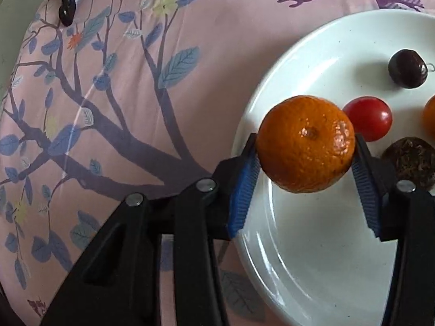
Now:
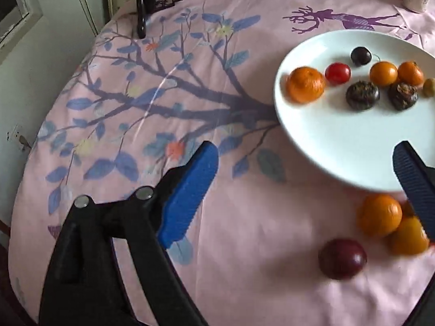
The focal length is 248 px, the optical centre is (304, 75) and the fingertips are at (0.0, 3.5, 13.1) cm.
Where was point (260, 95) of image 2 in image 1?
[209, 153]
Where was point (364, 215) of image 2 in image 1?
out of view
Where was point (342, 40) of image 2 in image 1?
[373, 29]
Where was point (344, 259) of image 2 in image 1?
out of view
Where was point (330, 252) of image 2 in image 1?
out of view
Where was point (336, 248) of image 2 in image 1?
out of view
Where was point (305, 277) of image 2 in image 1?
out of view
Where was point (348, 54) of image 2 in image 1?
[384, 59]
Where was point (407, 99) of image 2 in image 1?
out of view
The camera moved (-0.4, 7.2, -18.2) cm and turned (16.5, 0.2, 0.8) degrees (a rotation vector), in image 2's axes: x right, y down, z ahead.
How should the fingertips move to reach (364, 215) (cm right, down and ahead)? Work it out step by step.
Match in image 1: out of view, so can't triangulate
Depth by eye: about 18.4 cm
Right of the camera: about 5.2 cm
Down from the camera: about 12.1 cm
Offset = (right, down, depth) - fingertips = (5.2, 12.1, 18.4) - (0.0, 3.5, 13.1) = (5.2, 8.6, 5.3) cm
Between the fingers? no
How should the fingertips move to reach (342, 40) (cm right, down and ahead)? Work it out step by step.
Match in image 1: (373, 29)
Lens distortion: small
Corrected for the turn = (373, 29) rotated by (-16.5, -0.2, -0.8) degrees = (371, 100)
Shift in y = 100 - 40 = 60 px
Pixels from centre = 100 - 75 = 25 px
Depth = (focal length * move down - pixels from centre * move ahead) / shift = (248 * 7.2 - 25 * (-18.2)) / 60 = (1785.6 - (-455)) / 60 = 2240.6 / 60 = 37.3 cm
Right of the camera: about 5.8 cm
Down from the camera: about -5.4 cm
Offset = (right, down, depth) - fingertips = (5.8, -5.4, 37.3) - (0.0, 3.5, 13.1) = (5.8, -8.9, 24.2) cm
Between the fingers? no
